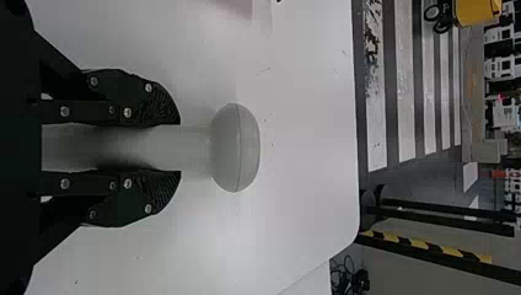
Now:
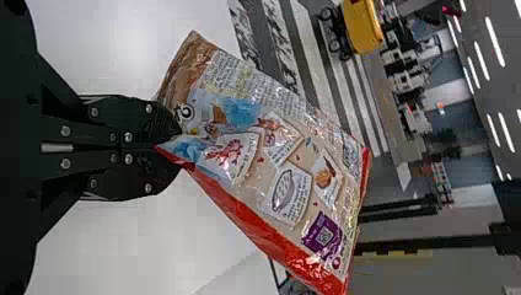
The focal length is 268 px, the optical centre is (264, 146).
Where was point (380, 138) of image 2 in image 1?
[454, 128]
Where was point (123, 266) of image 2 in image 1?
[190, 272]
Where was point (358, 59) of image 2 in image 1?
[455, 32]
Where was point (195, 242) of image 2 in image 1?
[267, 248]
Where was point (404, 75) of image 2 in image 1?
[509, 60]
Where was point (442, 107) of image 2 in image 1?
out of view
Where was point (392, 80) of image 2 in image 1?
[490, 64]
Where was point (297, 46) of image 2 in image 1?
[389, 8]
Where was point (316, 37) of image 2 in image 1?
[413, 1]
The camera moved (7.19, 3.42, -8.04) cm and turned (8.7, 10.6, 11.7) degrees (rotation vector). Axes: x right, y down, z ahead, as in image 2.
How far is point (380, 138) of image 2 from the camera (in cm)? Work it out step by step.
In image 1: (454, 128)
Lens distortion: small
With the camera's turn undone = (454, 128) rotated by (-8.7, -10.6, -11.7) degrees = (384, 139)
Shift in x = 384 − 380 = 4 px, too small to triangulate
Estimated depth ≈ 529.7 cm
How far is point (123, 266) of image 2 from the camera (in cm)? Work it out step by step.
In image 1: (190, 272)
Lens distortion: small
With the camera's turn undone = (190, 272) rotated by (-8.7, -10.6, -11.7) degrees = (160, 357)
Shift in y = 357 − 266 = 91 px
Pixels from centre = 357 − 146 = 211 px
Depth = (focal length × move down − pixels from centre × move ahead) ÷ shift = (268 × 3.42 − 211 × (-8.04)) ÷ 91 = (916.56 − (-1696.44)) ÷ 91 = 2613 ÷ 91 = 28.7 cm
